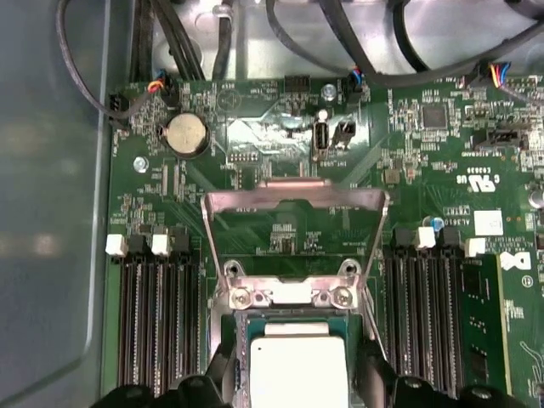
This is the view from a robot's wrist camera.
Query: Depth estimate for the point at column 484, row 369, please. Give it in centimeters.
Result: 13.3 centimeters
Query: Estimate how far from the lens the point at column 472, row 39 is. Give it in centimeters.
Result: 18.4 centimeters
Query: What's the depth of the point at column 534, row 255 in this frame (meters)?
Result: 0.157 meters
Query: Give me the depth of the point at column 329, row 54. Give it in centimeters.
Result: 18.7 centimeters
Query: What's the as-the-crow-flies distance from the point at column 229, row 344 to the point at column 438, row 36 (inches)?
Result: 7.6 inches
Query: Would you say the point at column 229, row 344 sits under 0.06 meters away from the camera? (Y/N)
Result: N
